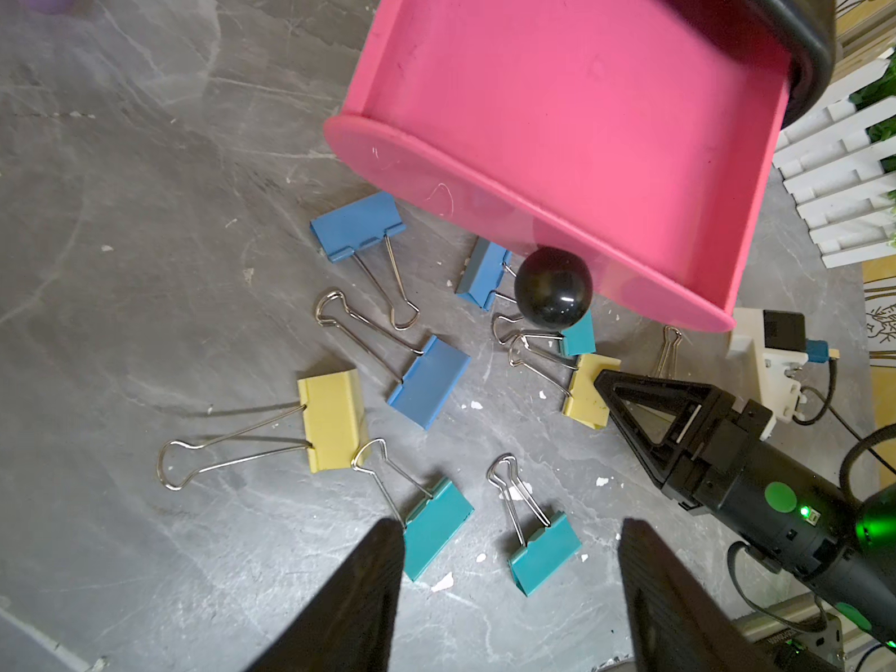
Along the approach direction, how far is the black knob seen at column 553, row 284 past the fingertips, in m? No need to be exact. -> 0.07 m
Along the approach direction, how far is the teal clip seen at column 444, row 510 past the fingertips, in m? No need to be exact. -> 0.10 m
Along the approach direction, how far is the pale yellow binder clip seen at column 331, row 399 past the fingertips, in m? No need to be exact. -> 0.11 m
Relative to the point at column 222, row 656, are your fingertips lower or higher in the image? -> higher
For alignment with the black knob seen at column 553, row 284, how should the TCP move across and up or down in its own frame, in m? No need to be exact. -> right 0.02 m; up 0.04 m
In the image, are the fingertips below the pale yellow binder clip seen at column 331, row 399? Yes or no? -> yes
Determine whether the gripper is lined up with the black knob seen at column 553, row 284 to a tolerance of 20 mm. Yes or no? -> no
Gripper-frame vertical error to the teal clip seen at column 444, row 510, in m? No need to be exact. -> down 0.11 m
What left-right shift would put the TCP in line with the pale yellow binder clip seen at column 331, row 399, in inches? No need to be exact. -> left 4 in
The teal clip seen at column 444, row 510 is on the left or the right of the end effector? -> left
